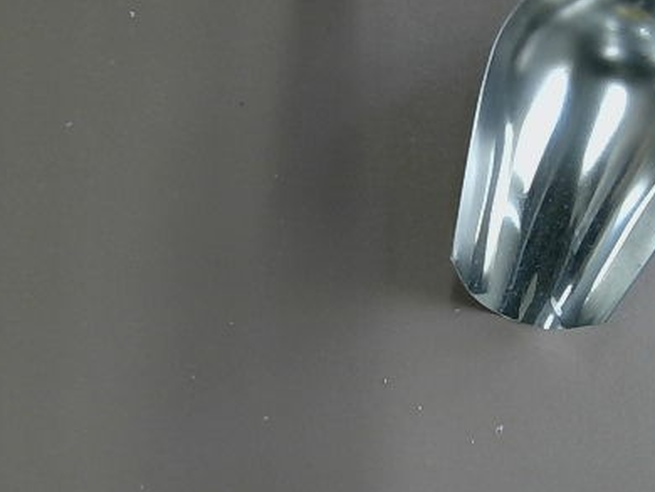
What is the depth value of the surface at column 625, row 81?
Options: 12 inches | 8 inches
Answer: 12 inches
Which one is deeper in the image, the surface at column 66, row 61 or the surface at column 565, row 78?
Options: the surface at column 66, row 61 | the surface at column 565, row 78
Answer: the surface at column 66, row 61
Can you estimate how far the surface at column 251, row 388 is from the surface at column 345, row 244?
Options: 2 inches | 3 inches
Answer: 3 inches
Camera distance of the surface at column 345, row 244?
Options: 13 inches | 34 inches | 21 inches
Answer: 13 inches
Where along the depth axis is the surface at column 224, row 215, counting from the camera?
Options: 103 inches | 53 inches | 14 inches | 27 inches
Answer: 14 inches
